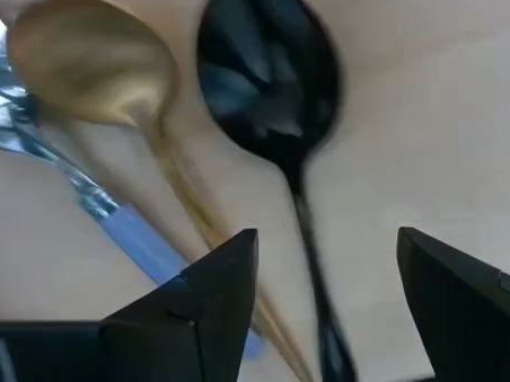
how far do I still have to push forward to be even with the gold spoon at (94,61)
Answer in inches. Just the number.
0.4
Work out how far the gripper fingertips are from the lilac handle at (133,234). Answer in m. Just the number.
0.073
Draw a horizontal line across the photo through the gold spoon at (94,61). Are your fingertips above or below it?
below
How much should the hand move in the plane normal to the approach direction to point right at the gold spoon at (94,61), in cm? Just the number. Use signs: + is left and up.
6.7, 5.3
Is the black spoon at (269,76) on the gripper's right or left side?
left
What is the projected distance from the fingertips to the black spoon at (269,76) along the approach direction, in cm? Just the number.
1.2
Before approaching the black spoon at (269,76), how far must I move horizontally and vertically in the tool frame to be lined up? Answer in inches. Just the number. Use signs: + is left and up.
0.7, 1.9
